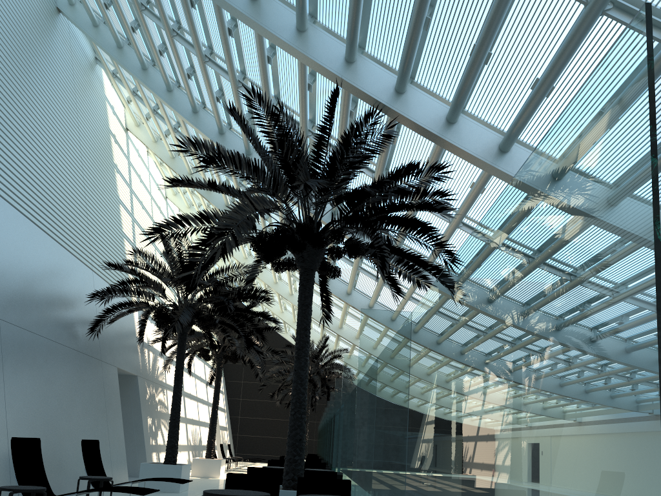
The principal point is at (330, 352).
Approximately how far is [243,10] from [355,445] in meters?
7.74

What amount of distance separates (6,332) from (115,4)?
27.7 ft

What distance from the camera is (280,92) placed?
12112 mm

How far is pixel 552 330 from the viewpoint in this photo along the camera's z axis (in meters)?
2.20

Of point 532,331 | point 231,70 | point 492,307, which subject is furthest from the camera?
point 231,70

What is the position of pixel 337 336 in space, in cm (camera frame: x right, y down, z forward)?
(35, -86, 2911)

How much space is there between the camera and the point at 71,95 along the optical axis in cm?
1595

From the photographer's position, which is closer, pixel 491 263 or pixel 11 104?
pixel 491 263

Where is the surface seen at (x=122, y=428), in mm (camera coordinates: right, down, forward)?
(-5900, 2145, 15950)

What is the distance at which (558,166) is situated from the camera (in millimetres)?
2244

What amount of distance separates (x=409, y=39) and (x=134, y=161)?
56.6 ft

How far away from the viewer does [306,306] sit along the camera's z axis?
898cm

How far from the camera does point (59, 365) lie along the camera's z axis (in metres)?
12.4

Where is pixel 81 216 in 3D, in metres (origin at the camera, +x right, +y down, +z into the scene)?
(-6.76, -3.70, 15.24)

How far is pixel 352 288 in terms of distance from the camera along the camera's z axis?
66.4 feet

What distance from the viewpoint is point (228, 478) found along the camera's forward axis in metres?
7.35

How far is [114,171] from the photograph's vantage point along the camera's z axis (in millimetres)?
19223

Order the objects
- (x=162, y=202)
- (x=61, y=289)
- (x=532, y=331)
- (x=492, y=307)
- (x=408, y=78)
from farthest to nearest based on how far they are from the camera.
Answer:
1. (x=162, y=202)
2. (x=61, y=289)
3. (x=408, y=78)
4. (x=492, y=307)
5. (x=532, y=331)

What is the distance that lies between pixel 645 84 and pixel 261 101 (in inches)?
298

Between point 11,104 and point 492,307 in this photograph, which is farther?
point 11,104

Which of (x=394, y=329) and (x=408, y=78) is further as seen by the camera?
(x=408, y=78)

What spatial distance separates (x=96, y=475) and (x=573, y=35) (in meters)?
10.7

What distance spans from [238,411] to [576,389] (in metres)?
37.7
